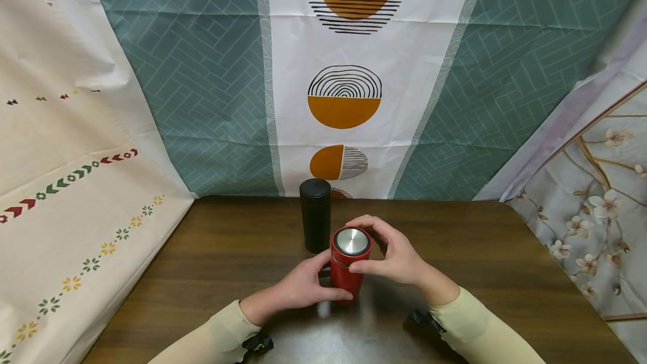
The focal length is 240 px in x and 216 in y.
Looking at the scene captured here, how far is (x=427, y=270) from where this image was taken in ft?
1.255

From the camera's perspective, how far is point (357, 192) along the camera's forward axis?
74.3cm

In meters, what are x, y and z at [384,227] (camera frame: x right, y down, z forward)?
(0.093, 0.081, 0.386)

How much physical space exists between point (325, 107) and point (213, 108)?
250 millimetres

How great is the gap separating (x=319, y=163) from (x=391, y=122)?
20.5cm

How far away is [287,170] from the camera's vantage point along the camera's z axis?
624mm

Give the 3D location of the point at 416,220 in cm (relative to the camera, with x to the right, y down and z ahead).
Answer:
(26.2, 12.3, 69.7)

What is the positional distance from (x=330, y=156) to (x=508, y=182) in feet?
1.813

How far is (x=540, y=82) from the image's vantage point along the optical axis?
1.598 ft

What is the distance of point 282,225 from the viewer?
2.203ft

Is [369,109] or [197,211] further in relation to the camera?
[197,211]

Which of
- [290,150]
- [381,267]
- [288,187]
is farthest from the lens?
[288,187]

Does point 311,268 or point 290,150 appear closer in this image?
point 311,268

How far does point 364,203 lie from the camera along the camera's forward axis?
2.533 feet

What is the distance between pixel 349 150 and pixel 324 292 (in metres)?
0.352

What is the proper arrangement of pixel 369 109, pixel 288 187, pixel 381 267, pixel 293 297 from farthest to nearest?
pixel 288 187 > pixel 369 109 > pixel 293 297 > pixel 381 267

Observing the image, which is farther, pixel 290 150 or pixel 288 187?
pixel 288 187

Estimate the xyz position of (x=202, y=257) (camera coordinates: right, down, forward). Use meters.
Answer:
(-0.311, 0.208, 0.598)

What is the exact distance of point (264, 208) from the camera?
730 mm

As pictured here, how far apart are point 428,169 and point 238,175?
52.7 cm

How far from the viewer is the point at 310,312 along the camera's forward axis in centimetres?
49.8

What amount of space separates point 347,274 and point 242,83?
1.530 feet

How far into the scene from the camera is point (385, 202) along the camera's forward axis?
0.769 metres
